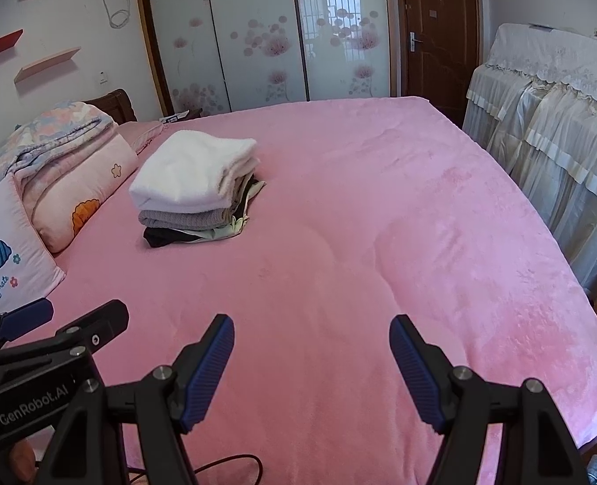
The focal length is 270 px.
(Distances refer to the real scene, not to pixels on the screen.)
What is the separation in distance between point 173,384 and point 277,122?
1292 mm

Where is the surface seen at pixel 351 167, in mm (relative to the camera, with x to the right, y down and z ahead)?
(151, -216, 749)

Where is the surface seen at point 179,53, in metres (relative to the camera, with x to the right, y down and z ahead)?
(-1.075, -1.661, 1.792)

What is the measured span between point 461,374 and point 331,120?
121.1 centimetres

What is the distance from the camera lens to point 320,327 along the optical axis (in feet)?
1.236

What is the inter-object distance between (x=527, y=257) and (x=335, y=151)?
2.164 feet

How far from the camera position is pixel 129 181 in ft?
3.214

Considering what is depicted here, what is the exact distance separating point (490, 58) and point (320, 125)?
4.679ft

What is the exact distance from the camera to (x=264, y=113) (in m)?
1.368

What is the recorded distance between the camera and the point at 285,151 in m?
0.906

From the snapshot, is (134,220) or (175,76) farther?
(175,76)

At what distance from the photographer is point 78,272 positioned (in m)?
0.582

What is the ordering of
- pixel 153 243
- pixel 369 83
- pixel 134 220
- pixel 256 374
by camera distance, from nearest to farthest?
pixel 256 374
pixel 153 243
pixel 134 220
pixel 369 83

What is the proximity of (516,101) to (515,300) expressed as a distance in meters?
1.296

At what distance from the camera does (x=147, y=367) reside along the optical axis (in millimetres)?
359

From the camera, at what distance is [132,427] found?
27.1 cm

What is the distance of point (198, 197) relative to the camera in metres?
0.498

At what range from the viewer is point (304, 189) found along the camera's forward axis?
0.692 meters

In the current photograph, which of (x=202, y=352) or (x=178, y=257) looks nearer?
(x=202, y=352)

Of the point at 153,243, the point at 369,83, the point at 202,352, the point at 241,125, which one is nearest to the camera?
the point at 202,352

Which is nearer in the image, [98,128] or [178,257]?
[178,257]

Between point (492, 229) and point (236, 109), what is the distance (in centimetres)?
226.3

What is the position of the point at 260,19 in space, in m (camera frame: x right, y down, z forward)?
(-0.320, -1.750, 1.582)
